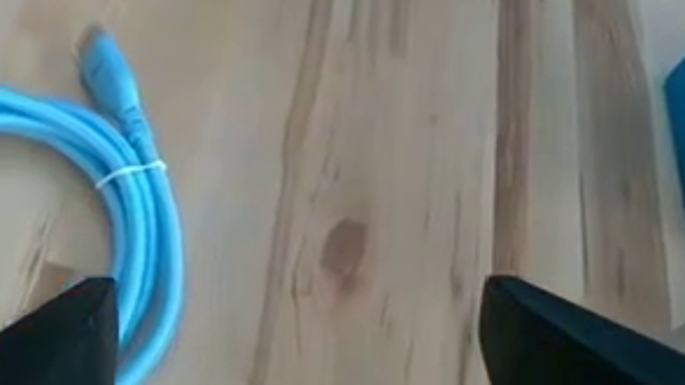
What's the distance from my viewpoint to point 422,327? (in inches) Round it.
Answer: 12
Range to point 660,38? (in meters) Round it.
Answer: 0.44
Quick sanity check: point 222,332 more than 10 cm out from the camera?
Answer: Yes
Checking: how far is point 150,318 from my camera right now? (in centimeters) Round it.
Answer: 26
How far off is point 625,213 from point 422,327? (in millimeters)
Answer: 128
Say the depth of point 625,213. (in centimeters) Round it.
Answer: 37
